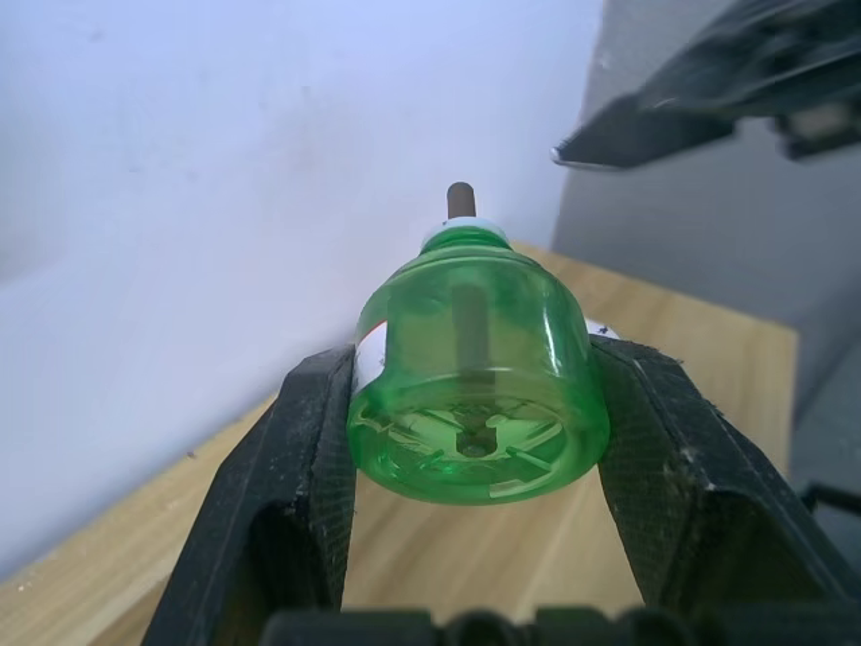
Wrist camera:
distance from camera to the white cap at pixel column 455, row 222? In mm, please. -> about 108 mm
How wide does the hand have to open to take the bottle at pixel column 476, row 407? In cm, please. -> about 3.9 cm
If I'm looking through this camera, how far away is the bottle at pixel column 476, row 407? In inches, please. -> about 3.0 in
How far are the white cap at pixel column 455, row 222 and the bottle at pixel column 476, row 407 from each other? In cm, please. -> about 4.5 cm
